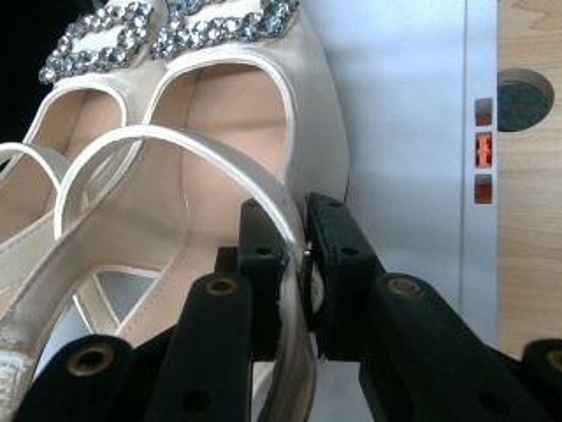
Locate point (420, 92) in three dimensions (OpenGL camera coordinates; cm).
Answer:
(5.1, 4.4, -14.5)

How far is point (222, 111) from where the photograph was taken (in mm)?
164

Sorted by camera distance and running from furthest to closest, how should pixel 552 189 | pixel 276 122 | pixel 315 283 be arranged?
pixel 552 189 > pixel 276 122 > pixel 315 283

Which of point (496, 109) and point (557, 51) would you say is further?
point (557, 51)

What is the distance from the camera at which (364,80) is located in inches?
6.15

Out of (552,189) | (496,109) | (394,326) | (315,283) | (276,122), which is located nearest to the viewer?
(394,326)

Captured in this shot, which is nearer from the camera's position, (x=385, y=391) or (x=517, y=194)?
(x=385, y=391)

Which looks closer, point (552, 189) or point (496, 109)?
point (496, 109)

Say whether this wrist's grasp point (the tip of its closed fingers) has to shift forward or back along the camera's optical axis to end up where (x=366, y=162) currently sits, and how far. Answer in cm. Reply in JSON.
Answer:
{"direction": "forward", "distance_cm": 3.0}

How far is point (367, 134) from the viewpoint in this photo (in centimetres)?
14.6

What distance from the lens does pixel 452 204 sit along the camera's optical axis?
0.13 m

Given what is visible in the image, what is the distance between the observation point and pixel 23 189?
162 millimetres

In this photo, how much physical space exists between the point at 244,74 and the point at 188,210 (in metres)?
0.06

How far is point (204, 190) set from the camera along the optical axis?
0.502 feet

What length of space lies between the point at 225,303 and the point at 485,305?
9.2 centimetres

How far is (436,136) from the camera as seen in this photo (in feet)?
0.46

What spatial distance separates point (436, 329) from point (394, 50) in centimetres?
12.5

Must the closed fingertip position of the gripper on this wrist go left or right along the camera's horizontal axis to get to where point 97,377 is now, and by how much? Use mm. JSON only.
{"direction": "left", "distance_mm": 26}

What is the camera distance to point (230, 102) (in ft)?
0.54

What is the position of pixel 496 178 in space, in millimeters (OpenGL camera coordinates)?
(68, 10, -127)

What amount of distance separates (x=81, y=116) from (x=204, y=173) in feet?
0.26

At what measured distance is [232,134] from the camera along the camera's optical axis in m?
0.16

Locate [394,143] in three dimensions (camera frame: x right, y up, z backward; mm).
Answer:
(42, 25, -146)

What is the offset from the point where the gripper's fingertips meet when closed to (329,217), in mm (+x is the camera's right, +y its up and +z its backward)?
(11, 5, 21)

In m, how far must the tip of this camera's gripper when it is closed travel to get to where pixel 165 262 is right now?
0.06

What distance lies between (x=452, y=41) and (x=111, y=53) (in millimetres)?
134

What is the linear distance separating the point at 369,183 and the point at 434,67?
0.164 ft
